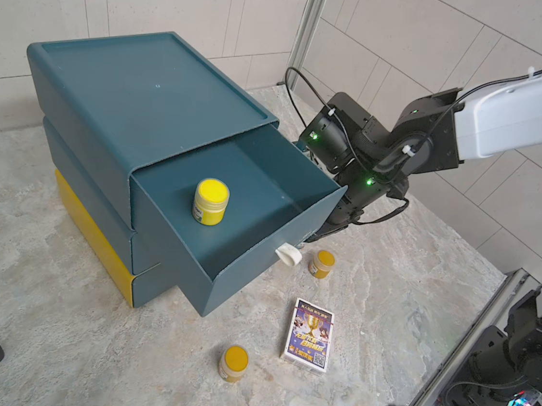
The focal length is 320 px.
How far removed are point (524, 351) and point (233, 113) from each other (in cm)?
44.1

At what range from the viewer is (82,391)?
318mm

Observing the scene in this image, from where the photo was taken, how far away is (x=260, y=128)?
36.8cm

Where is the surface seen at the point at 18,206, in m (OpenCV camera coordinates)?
(-0.361, 0.005, 0.433)

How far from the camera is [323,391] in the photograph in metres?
0.405

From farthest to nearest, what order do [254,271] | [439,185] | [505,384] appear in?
[439,185], [505,384], [254,271]

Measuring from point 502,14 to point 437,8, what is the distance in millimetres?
109

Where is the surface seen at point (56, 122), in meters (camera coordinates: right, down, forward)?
(-0.219, -0.076, 0.319)

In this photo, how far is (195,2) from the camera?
639 mm

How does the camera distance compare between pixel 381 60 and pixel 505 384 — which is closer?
pixel 505 384

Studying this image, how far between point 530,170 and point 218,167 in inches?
22.77

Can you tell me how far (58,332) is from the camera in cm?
34.7

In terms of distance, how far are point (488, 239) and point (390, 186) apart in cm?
42.9

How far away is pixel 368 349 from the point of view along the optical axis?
466mm

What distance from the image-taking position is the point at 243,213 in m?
0.349

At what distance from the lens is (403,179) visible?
15.60 inches

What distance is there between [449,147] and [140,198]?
0.983 ft

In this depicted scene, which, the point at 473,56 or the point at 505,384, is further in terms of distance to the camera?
the point at 473,56

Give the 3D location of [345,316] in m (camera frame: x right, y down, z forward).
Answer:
(0.110, 0.165, 0.492)

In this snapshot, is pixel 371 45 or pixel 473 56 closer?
pixel 473 56

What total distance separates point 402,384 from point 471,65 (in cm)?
54.8

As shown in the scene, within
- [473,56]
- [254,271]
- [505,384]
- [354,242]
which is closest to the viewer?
[254,271]

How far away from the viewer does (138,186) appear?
0.820ft
